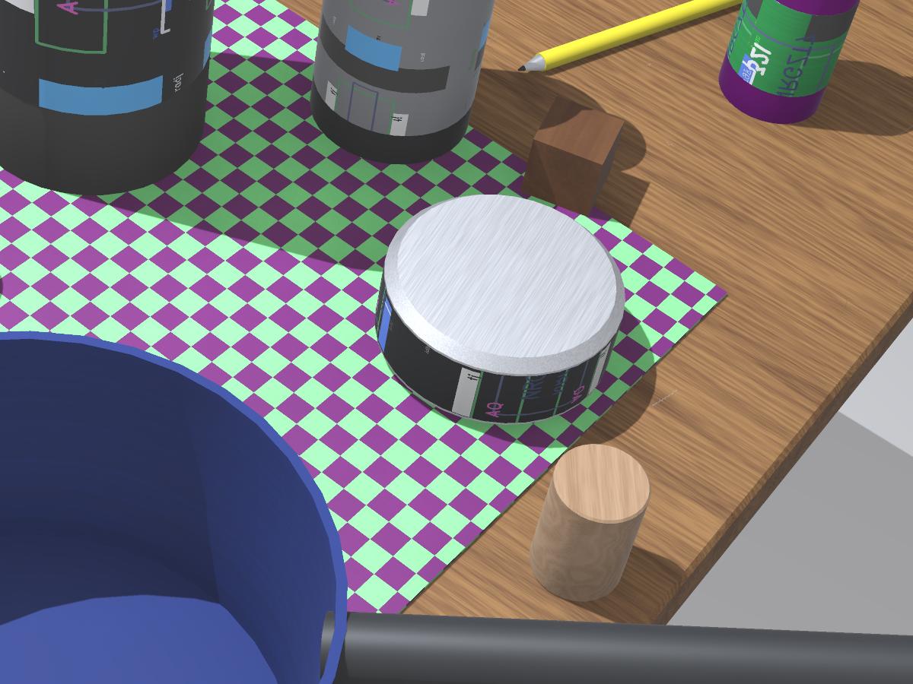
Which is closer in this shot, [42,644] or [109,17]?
[42,644]

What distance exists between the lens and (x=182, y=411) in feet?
1.898

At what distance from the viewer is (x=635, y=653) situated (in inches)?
20.20

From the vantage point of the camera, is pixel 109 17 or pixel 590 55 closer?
pixel 109 17

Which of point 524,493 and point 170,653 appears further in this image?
point 524,493

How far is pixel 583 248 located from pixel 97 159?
178 mm

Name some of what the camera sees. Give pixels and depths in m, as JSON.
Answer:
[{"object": "block", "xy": [571, 156], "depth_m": 0.755}, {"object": "can", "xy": [498, 308], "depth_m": 0.686}]

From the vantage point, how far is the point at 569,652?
0.514 metres

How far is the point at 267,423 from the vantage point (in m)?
0.561

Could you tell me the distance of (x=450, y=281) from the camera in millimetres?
691

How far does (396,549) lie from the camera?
65.7cm

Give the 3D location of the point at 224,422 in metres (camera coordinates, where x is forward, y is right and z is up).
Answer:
(0.571, -0.066, -0.023)

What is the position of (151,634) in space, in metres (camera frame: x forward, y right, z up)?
(0.616, -0.093, -0.090)

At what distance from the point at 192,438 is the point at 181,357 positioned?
0.379 feet

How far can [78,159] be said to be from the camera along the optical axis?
0.727 meters

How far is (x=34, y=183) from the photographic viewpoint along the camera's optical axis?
73.9 cm

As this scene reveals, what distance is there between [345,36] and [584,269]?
127mm

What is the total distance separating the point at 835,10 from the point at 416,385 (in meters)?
0.236
